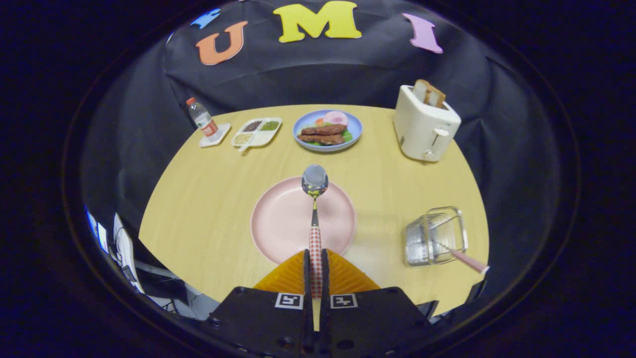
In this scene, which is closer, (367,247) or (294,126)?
(367,247)

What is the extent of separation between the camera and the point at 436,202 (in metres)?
0.308

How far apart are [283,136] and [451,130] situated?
1.553 feet

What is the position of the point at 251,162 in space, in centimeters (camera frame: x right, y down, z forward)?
(-20.0, -6.5, 41.6)

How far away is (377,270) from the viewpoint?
23.5 centimetres

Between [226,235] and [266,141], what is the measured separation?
1.036 ft

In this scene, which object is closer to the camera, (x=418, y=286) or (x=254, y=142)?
(x=418, y=286)

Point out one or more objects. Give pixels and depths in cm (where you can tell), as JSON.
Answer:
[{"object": "pink plate", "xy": [278, 223], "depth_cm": 30.2}, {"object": "spoon", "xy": [314, 193], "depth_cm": 21.3}, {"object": "wire cutlery holder", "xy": [435, 236]}, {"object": "fork", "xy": [464, 258]}, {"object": "wooden table", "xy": [198, 209], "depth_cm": 33.6}]

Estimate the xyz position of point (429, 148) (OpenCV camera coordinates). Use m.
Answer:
(0.267, -0.099, 0.325)

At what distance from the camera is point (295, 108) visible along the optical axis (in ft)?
1.909

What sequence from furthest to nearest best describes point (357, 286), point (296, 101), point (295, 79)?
1. point (296, 101)
2. point (295, 79)
3. point (357, 286)

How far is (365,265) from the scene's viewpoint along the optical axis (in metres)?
0.244

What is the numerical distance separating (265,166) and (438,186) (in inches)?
18.12

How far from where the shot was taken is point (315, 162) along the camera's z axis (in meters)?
0.403

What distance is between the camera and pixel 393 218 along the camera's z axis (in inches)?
11.85

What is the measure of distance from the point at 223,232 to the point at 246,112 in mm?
603

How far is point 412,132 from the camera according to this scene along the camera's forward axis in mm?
324

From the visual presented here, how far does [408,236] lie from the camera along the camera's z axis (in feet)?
0.789
